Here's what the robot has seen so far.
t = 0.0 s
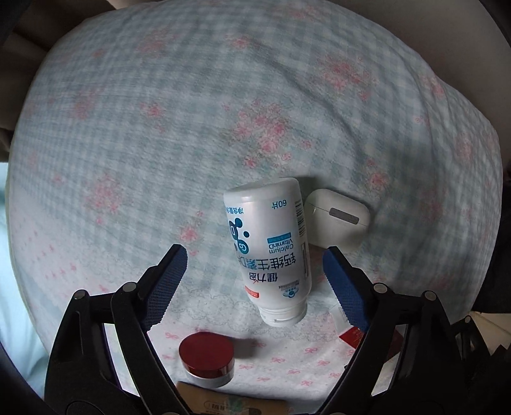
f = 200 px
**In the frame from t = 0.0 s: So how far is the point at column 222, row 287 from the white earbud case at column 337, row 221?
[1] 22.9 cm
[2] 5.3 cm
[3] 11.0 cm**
3

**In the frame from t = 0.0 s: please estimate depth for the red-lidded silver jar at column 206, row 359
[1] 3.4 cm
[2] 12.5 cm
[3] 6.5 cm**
2

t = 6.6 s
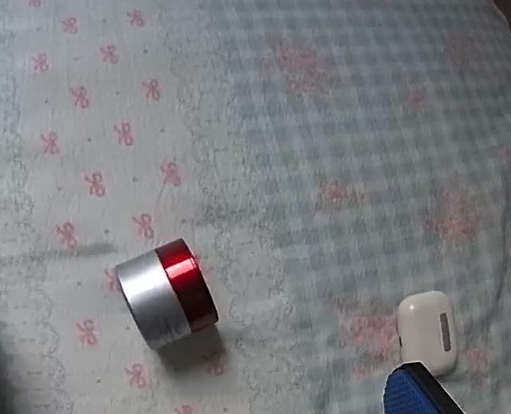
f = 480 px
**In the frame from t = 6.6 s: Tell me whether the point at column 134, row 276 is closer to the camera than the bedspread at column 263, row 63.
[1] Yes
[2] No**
1

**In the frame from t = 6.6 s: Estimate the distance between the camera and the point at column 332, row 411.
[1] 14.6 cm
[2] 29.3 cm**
2

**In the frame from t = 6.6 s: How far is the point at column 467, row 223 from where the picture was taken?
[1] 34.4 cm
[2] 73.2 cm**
1

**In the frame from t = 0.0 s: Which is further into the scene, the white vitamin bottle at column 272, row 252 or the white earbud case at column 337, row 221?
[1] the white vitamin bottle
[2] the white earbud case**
2

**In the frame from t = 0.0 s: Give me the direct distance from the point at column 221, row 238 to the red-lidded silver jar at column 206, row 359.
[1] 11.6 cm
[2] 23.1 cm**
1

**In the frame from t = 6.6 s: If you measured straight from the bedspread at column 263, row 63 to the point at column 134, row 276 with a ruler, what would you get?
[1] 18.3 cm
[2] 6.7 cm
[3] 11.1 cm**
1

